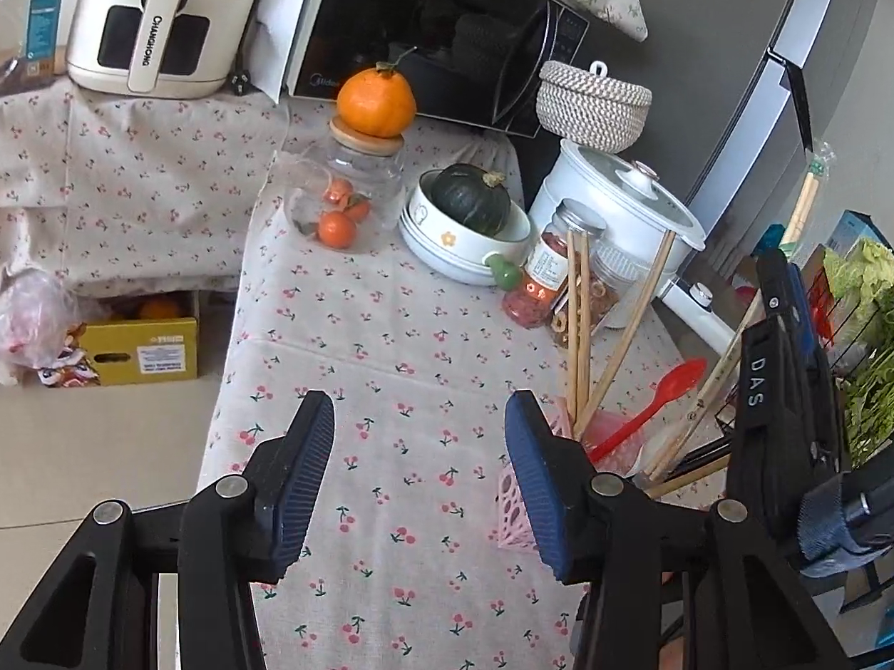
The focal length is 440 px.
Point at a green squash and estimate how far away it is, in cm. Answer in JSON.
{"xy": [468, 214], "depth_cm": 49.3}
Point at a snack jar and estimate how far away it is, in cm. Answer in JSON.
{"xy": [548, 273], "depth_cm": 46.5}
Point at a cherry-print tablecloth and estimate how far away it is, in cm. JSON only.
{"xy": [378, 323], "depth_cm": 41.9}
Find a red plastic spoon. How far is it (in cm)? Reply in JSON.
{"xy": [662, 393], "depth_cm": 28.3}
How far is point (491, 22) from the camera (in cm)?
53.6
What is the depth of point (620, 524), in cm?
6.4
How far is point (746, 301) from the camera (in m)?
2.20
